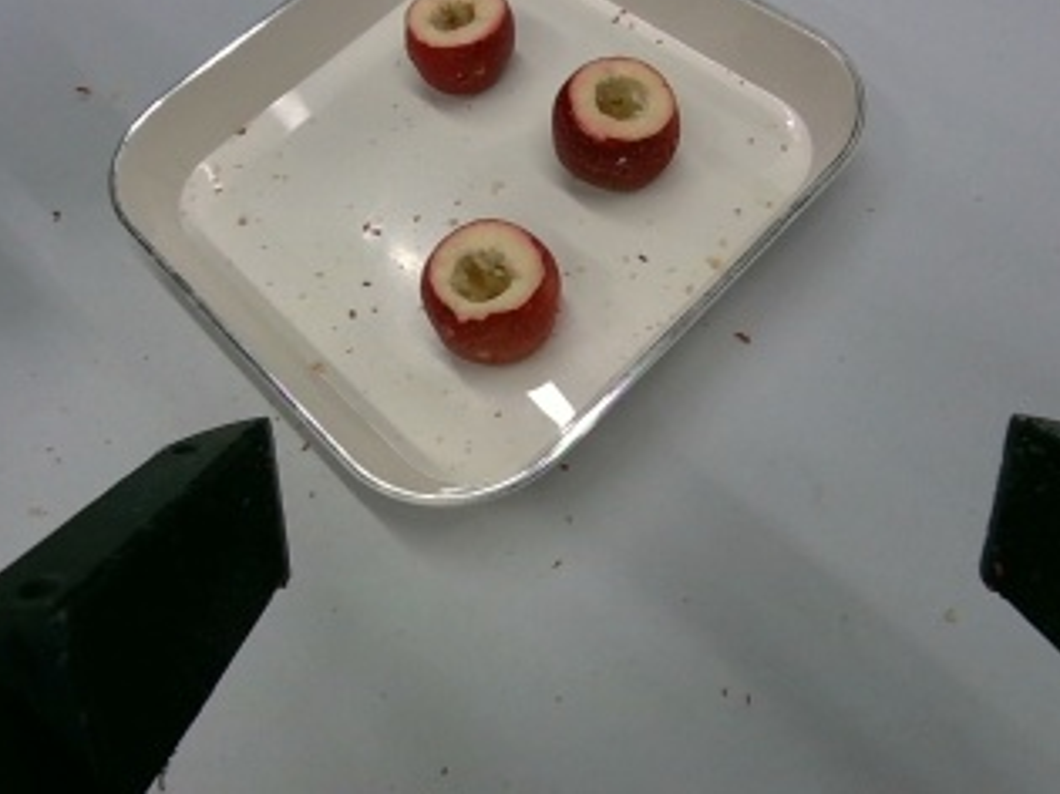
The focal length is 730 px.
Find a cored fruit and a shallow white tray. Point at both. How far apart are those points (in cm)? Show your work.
Cored fruit: at (482, 38), depth ≈ 18.6 cm
Shallow white tray: at (304, 166), depth ≈ 20.1 cm
Gap in the image plane ≈ 5.8 cm
Depth gap = 20.1 − 18.6 = 1.5 cm
Straight-line distance = √(gap in the image plane² + depth gap²) = √(5.8² + 1.5²) = 6.0 cm
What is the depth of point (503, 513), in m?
0.159
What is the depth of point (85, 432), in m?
0.179
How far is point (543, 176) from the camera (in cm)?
18.9
